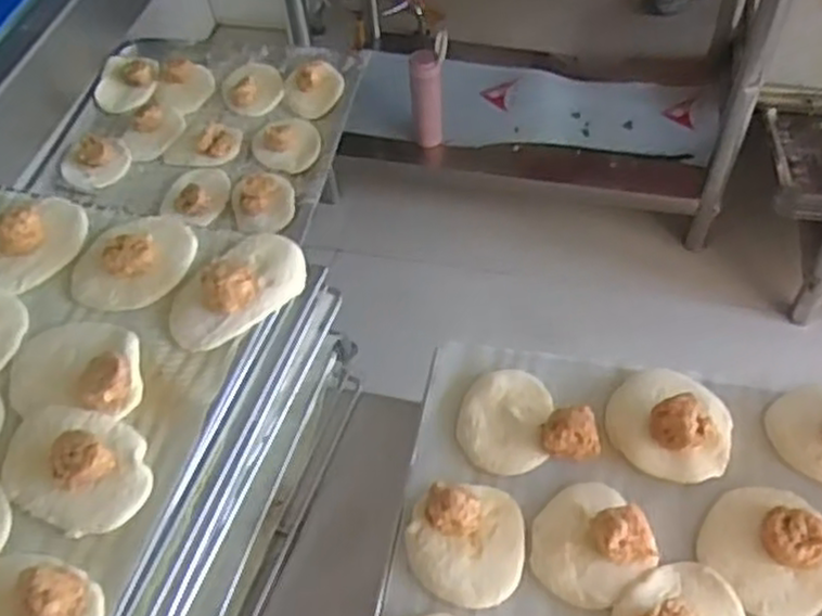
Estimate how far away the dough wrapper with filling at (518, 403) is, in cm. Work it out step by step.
Endpoints: (506, 369), (506, 475)
Real size: about 8.3 cm
Size in the image = 475 - 369 = 106 px
Focal length: about 810 px
Distance = focal length * real size / size in the image = 810 * 8.3 / 106 = 63.4 cm
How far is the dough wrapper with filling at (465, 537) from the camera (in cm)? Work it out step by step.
Endpoints: (466, 484), (467, 608)
Real size: about 8.8 cm
Size in the image = sqrt((467 - 466)^2 + (608 - 484)^2) = 124 px
Distance = focal length * real size / size in the image = 810 * 8.8 / 124 = 57.5 cm
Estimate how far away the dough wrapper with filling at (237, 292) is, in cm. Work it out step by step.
Endpoints: (171, 336), (300, 247)
Real size: about 12.3 cm
Size in the image = sqrt((300 - 171)^2 + (336 - 247)^2) = 157 px
Distance = focal length * real size / size in the image = 810 * 12.3 / 157 = 63.5 cm
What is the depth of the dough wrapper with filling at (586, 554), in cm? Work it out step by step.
Endpoints: (545, 587), (638, 506)
Real size: about 8.6 cm
Size in the image = sqrt((638 - 545)^2 + (587 - 506)^2) = 123 px
Distance = focal length * real size / size in the image = 810 * 8.6 / 123 = 56.6 cm
